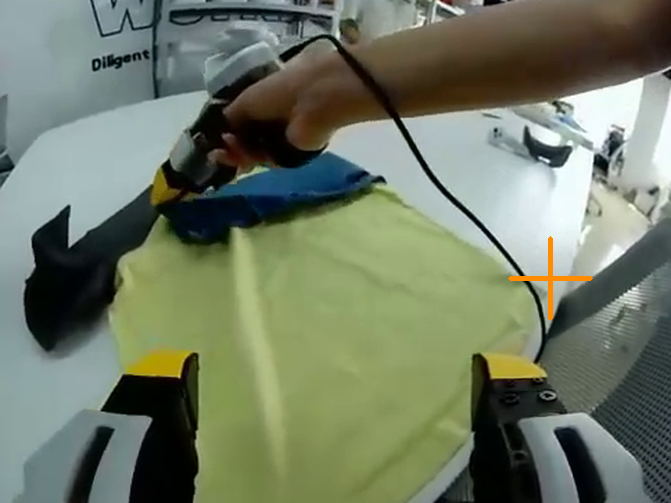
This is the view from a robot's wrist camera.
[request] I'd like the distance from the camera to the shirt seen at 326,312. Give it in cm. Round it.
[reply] approximately 22 cm
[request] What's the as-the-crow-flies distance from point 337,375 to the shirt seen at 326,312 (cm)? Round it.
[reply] approximately 5 cm
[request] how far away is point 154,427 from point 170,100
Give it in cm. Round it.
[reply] approximately 102 cm
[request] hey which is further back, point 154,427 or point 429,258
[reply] point 429,258
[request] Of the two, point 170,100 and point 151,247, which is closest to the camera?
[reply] point 151,247
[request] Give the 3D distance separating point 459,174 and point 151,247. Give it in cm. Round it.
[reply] approximately 48 cm
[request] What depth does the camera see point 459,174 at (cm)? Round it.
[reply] approximately 48 cm
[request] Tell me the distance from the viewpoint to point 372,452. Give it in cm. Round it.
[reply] approximately 14 cm
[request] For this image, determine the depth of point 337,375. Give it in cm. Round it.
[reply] approximately 18 cm
